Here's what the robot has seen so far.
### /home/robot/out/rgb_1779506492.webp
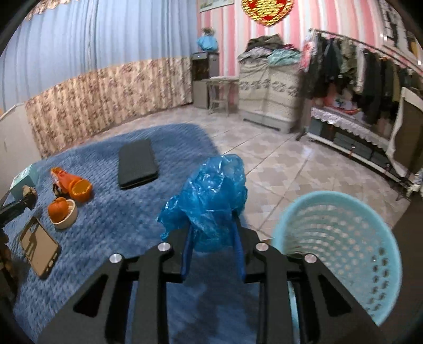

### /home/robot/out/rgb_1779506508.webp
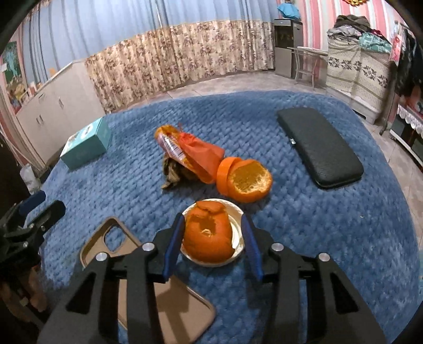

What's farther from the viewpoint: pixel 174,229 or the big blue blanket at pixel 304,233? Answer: The big blue blanket at pixel 304,233, I'd say.
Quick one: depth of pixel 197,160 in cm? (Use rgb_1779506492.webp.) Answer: It's about 32.0 cm away.
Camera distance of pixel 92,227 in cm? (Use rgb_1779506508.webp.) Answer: Approximately 16.1 cm.
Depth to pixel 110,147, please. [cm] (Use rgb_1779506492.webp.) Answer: Around 37.7 cm.
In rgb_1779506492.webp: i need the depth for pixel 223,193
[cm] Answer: It's roughly 9.7 cm from the lens.
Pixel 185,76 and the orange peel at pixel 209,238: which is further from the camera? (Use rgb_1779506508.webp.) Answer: The farther one is pixel 185,76.
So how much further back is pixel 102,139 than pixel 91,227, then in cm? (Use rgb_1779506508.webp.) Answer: Approximately 9.6 cm.
